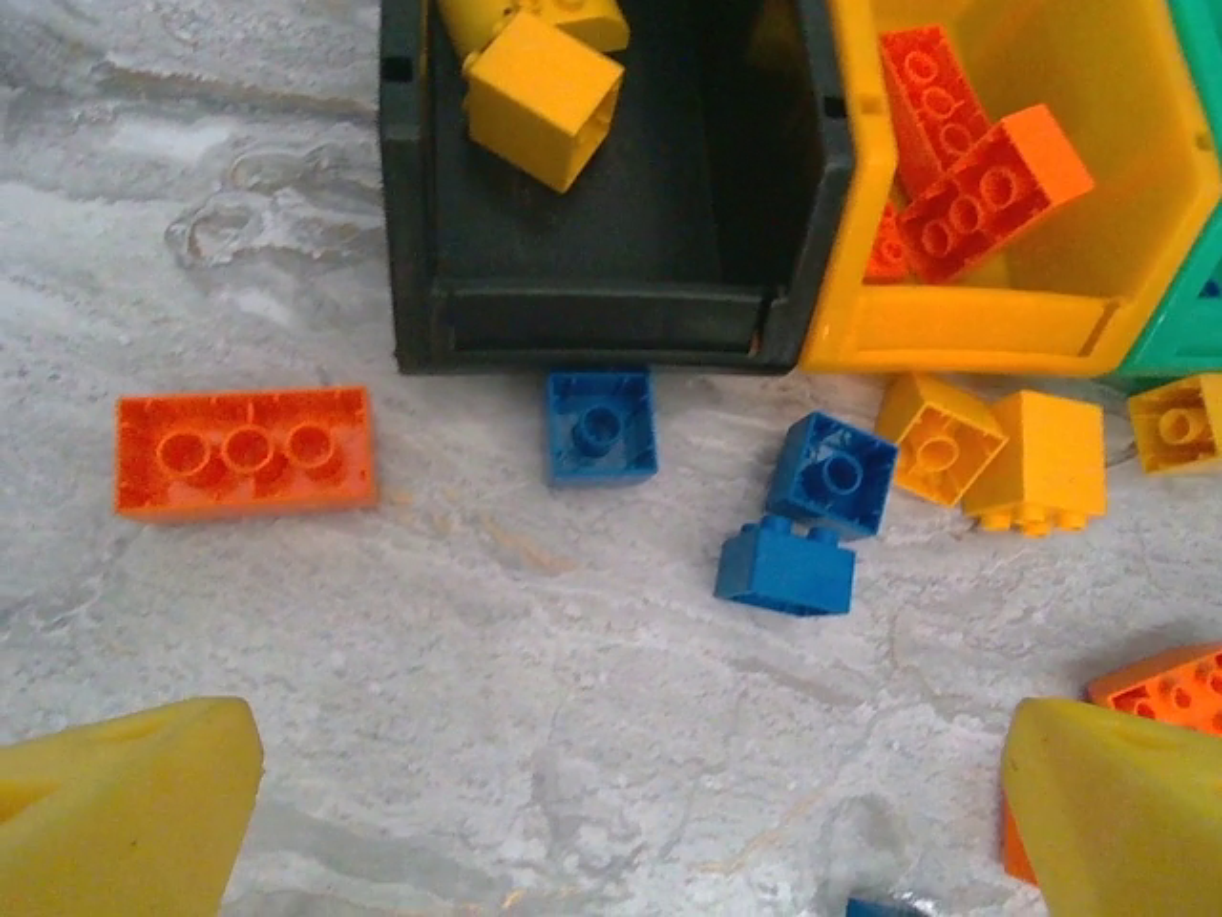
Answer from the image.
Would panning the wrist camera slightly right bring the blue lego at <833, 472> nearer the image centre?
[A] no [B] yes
B
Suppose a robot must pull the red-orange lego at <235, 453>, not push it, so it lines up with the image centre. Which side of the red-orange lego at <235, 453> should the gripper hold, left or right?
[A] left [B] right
B
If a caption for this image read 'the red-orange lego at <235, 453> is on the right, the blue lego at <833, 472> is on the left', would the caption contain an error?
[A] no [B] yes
B
